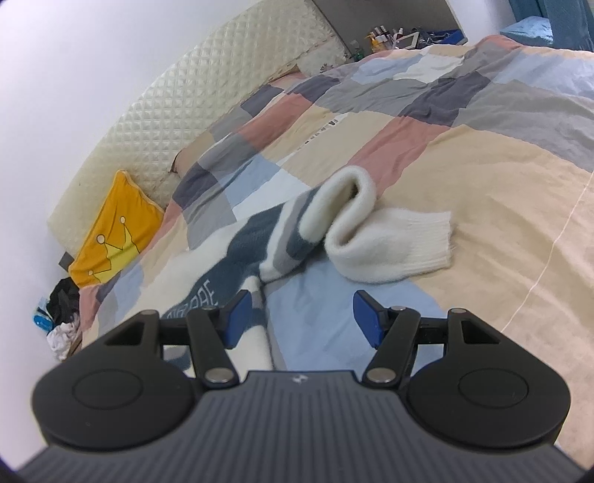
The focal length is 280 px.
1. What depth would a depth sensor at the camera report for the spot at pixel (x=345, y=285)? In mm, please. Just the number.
309
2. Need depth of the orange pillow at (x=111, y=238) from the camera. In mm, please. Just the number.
1019
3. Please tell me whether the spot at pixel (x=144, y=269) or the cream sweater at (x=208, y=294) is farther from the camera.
spot at pixel (x=144, y=269)
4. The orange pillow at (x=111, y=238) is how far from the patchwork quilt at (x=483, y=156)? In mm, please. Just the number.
1311
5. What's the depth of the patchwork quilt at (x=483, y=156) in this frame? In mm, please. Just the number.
296
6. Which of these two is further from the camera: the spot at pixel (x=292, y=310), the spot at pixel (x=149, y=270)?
spot at pixel (x=149, y=270)
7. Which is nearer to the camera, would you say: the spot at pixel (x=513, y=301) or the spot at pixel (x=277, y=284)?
spot at pixel (x=513, y=301)
